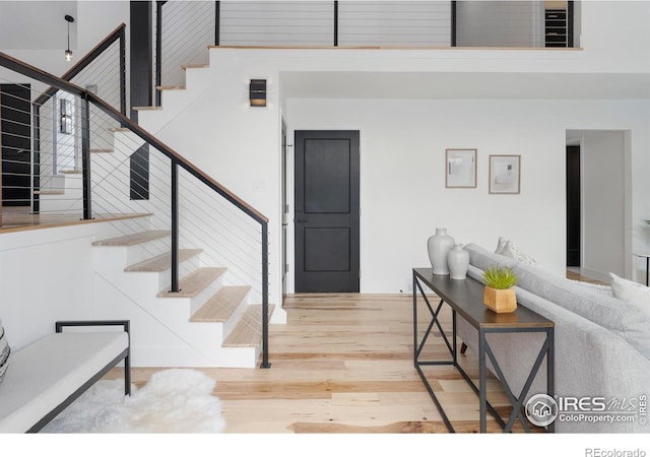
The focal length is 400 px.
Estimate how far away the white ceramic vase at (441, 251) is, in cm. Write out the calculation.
Edges: (444, 228), (434, 274)
True size ≈ 34.3 cm
Apparent size = √((444 - 434)² + (274 - 228)²) = 47 px
Depth = focal length · true size / apparent size = 400 · 34.3 / 47 = 291.9 cm
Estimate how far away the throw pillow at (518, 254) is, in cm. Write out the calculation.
Edges: (503, 245), (535, 264)
True size ≈ 29.8 cm
Apparent size = √((535 - 503)² + (264 - 245)²) = 37 px
Depth = focal length · true size / apparent size = 400 · 29.8 / 37 = 322.2 cm
